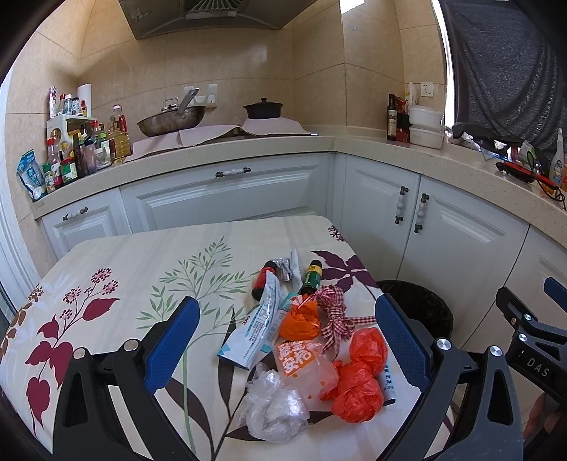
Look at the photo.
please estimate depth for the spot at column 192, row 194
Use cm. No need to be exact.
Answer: approximately 66 cm
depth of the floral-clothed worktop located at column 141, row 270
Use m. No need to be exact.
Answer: approximately 0.34 m
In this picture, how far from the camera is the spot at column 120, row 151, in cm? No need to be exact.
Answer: approximately 70 cm
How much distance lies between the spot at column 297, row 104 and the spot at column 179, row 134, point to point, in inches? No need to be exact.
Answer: approximately 31 in
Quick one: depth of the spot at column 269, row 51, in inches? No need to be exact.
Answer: approximately 37 in
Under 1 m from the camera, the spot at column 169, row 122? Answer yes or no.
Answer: yes
